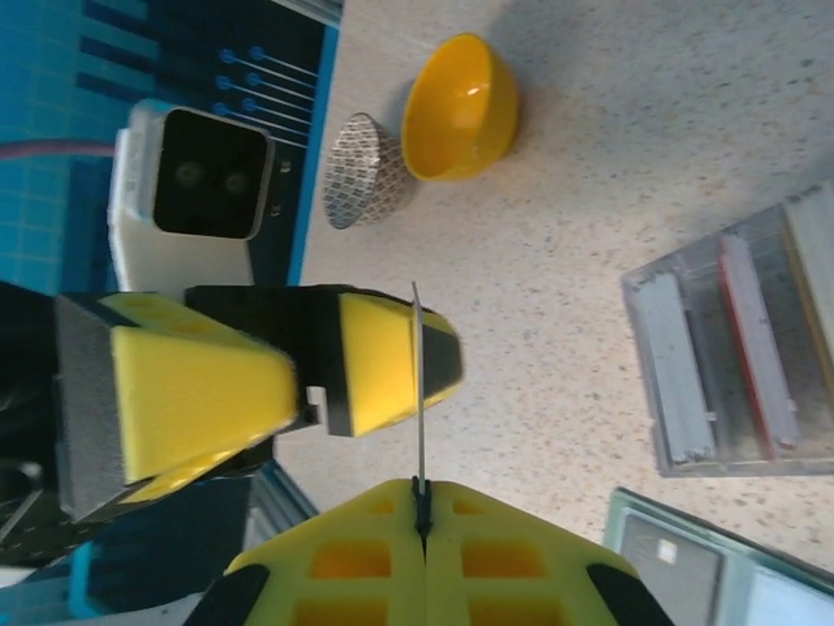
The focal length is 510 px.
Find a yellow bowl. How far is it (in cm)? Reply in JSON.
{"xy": [461, 110], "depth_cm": 43.0}
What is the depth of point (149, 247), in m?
0.18
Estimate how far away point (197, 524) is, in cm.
81.1
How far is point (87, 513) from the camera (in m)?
0.12
